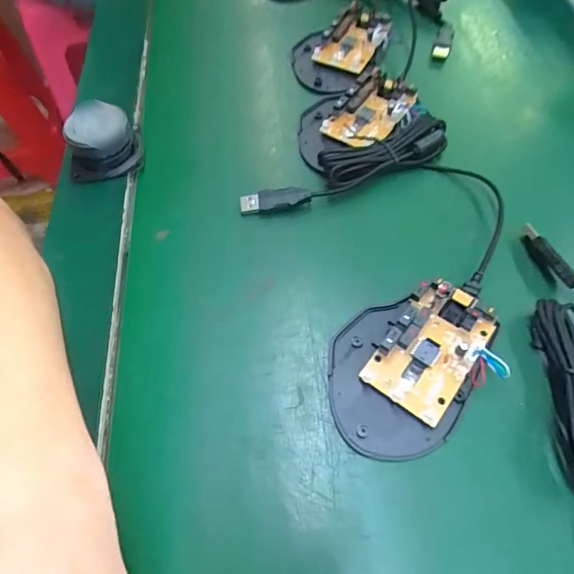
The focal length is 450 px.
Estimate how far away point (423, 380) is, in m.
0.226
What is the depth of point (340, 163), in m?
0.309
